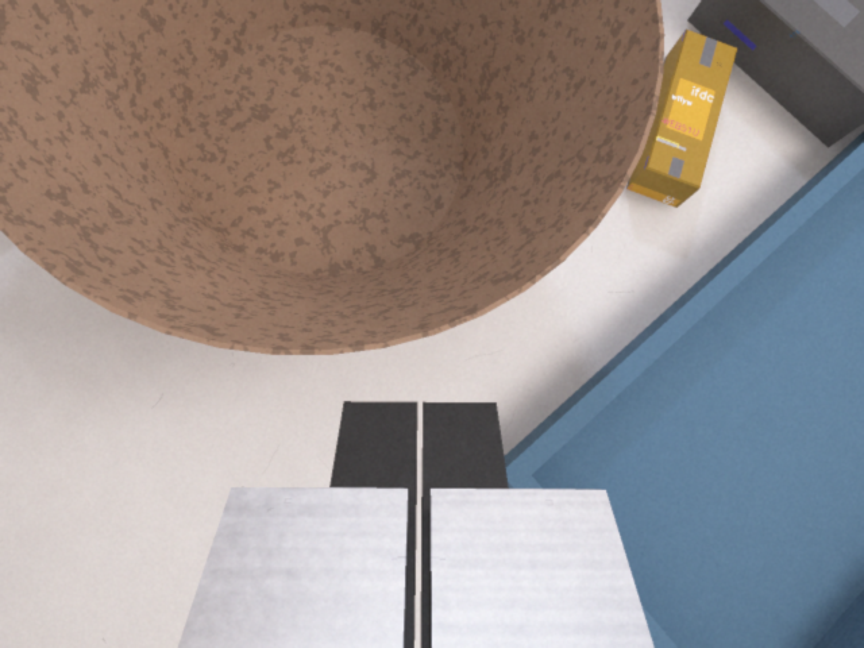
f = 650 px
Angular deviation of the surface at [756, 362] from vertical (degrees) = 90
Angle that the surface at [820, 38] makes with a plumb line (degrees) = 90
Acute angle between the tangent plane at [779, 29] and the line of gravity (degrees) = 1
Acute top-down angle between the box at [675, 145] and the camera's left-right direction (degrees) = 71
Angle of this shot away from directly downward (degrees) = 14
